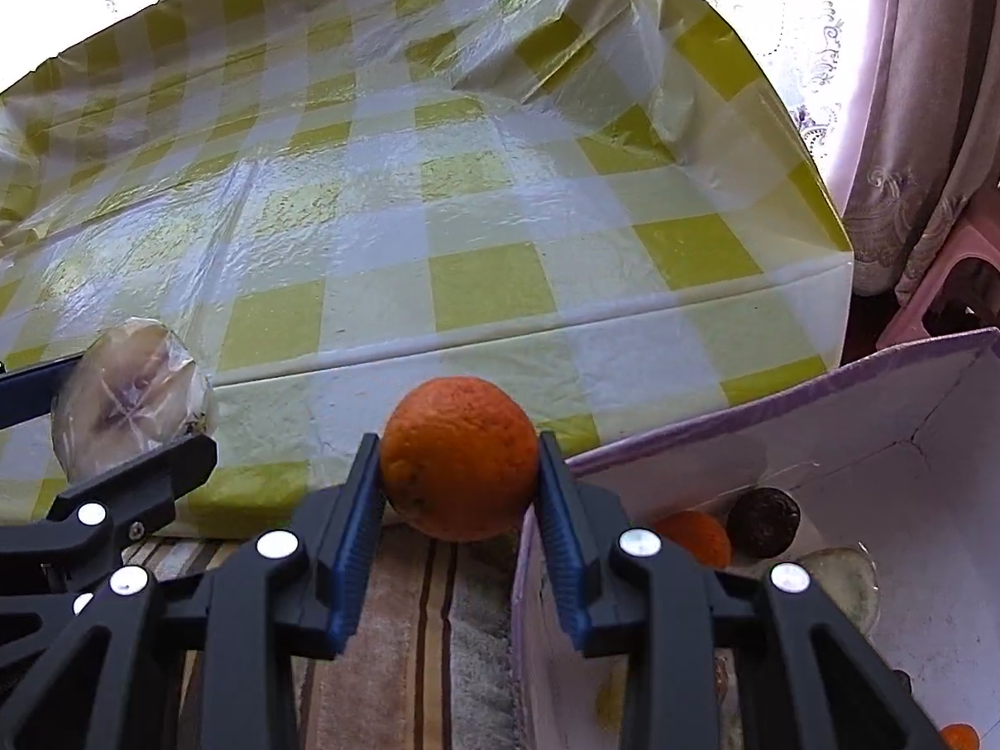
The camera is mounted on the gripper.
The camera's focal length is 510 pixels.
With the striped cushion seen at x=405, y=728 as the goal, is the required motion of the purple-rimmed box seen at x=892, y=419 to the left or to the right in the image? Left.
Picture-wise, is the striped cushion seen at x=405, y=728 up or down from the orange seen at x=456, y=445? Down.
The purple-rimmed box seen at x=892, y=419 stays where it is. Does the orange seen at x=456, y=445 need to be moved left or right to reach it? Right.
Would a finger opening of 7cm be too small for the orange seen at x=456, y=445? No.
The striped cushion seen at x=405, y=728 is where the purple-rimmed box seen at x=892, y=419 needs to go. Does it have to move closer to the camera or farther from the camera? Closer.
